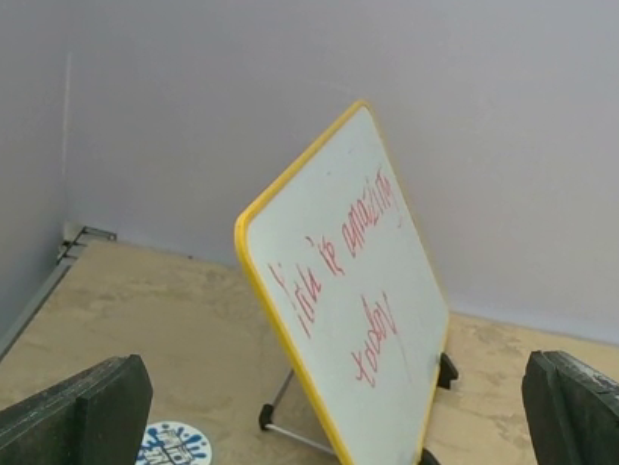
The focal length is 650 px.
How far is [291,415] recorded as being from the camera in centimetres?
60.4

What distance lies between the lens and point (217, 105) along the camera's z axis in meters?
0.741

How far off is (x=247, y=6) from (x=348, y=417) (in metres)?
0.439

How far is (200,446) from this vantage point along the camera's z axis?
46.6cm

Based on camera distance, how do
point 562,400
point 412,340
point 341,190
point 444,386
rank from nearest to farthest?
1. point 562,400
2. point 341,190
3. point 412,340
4. point 444,386

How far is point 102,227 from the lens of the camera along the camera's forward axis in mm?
829

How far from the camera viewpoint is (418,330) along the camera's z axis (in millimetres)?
647

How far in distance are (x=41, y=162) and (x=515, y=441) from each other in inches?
22.34

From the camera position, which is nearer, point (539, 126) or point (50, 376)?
point (50, 376)

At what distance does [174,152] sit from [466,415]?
43.9 cm

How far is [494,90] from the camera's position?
2.309 ft

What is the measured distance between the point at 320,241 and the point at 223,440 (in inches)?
7.96

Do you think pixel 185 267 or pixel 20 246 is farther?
pixel 185 267

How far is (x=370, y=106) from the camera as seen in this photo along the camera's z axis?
27.23 inches

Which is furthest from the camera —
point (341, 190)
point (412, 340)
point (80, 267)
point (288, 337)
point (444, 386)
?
point (80, 267)

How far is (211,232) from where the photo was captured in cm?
81.9

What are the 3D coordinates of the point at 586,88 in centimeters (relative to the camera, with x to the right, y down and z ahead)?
(30.5, -15.8, 69.3)

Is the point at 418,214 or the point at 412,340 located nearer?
the point at 412,340

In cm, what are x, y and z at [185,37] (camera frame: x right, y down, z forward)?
(-12.9, -20.5, 70.8)

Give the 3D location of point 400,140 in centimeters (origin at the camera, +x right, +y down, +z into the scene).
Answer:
(10.5, -10.5, 74.1)

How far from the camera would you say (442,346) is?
0.701 metres

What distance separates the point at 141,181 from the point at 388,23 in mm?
340

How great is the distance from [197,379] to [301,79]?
1.095 feet
